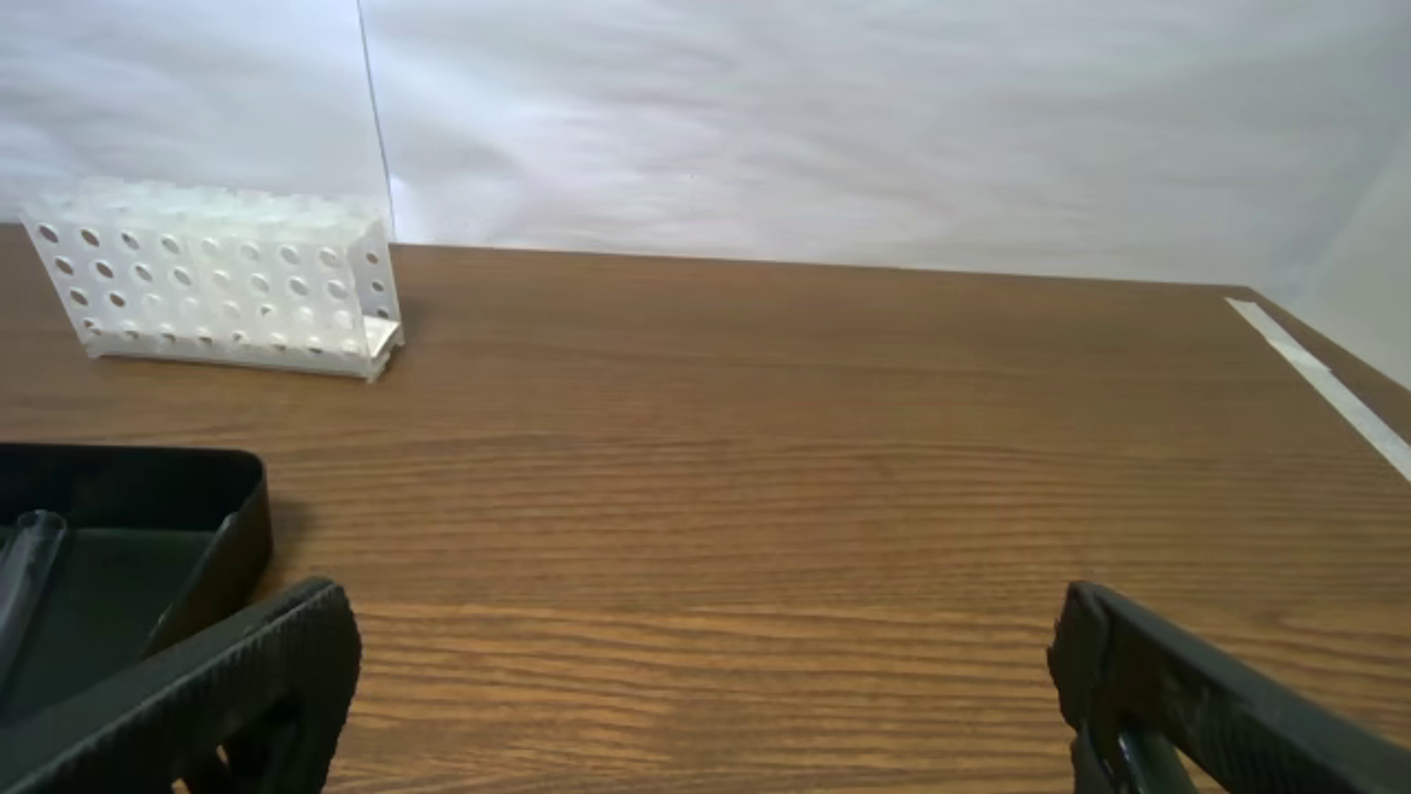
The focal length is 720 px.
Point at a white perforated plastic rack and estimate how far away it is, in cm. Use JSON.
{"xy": [208, 274], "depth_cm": 42.4}
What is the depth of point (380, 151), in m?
0.566
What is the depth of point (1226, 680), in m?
0.070
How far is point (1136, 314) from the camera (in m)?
0.599
